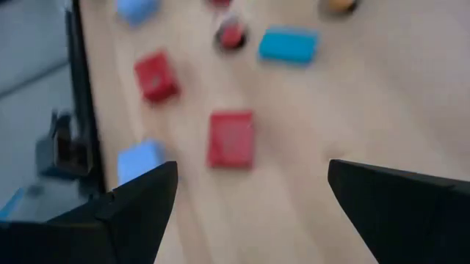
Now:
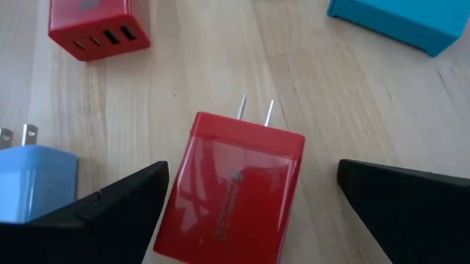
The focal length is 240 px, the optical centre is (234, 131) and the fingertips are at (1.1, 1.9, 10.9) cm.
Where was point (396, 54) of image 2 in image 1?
[293, 69]
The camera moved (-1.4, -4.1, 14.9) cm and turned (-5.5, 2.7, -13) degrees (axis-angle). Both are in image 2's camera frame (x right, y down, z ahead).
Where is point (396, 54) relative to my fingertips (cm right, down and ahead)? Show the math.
In image 1: (293, 69)
Lens distortion: small
Corrected for the turn = (293, 69) rotated by (5.5, -2.7, 13) degrees = (298, 59)
Disparity in x = 298 - 396 = -98 px
Pixels from centre = 298 - 234 = 64 px
Depth = (focal length × move right - pixels from centre × move ahead) / disparity = (240 × (-1.4) - 64 × 14.9) / (-98) = (-336 - 953.6) / (-98) = -1289.6 / (-98) = 13.2 cm
Right of the camera ≈ 9.1 cm
Down from the camera ≈ -4.3 cm
From the fingertips = (right, down, depth) - fingertips = (9.1, -4.3, 13.2) - (1.1, 1.9, 10.9) = (8.0, -6.2, 2.3) cm
Is that point where the fingertips would close? no
